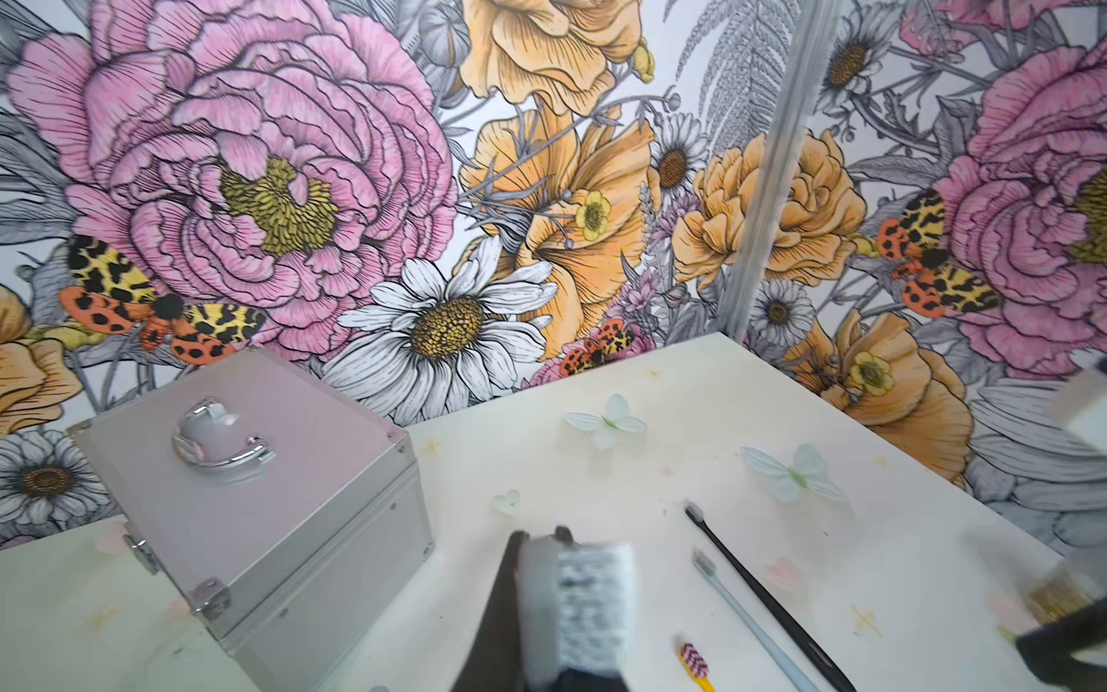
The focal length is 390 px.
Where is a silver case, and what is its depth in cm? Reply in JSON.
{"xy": [290, 544], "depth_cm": 26.0}
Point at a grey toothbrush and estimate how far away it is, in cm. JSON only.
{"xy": [705, 565], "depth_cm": 39.5}
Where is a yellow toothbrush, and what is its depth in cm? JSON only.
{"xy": [693, 661], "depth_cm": 32.2}
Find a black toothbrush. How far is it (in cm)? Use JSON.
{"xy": [797, 632], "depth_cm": 34.9}
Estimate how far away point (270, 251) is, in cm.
40.9
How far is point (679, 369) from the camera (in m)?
0.680
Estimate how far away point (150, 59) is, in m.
0.317
